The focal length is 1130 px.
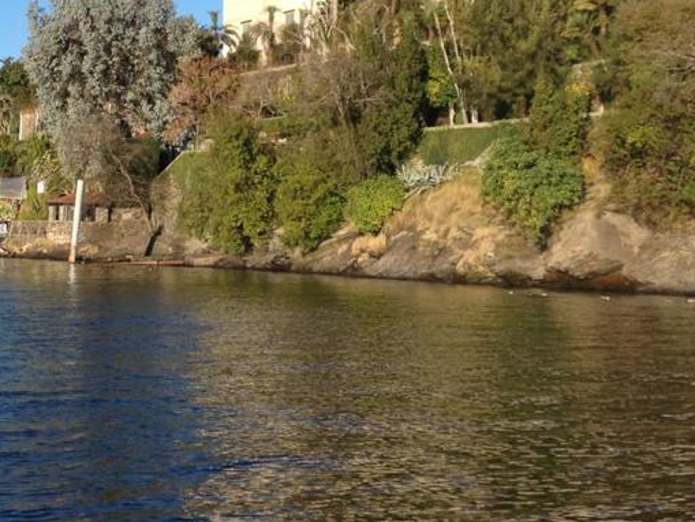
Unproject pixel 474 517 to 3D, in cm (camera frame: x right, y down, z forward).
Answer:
(107, 218, 1007)

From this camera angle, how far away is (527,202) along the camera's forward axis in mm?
43806

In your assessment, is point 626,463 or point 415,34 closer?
point 626,463

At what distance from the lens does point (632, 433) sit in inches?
555

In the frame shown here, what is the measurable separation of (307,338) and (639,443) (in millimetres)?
11045

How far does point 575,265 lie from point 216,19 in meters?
38.6

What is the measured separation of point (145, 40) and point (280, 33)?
26.6 ft

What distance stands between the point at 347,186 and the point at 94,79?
21.1 meters

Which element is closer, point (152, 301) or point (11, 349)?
point (11, 349)

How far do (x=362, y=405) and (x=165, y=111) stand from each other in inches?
2073

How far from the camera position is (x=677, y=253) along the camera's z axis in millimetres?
40025

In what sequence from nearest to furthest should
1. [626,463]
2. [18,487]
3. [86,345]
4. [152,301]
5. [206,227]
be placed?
[18,487] < [626,463] < [86,345] < [152,301] < [206,227]

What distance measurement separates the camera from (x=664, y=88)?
3936cm

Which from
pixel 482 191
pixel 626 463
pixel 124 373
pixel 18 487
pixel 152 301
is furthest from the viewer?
pixel 482 191

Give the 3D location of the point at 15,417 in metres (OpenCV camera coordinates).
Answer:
(-4.16, 1.97, 14.05)

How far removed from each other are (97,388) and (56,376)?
58.8 inches

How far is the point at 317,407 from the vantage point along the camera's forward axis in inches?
603

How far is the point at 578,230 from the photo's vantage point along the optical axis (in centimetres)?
4268

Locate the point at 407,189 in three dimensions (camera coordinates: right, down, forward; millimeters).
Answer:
(2656, -3219, 50914)

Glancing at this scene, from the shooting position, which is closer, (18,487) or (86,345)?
(18,487)

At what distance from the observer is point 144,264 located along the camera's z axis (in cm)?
6086

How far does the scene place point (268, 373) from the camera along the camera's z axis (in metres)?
18.4

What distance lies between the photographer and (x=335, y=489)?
1089 cm
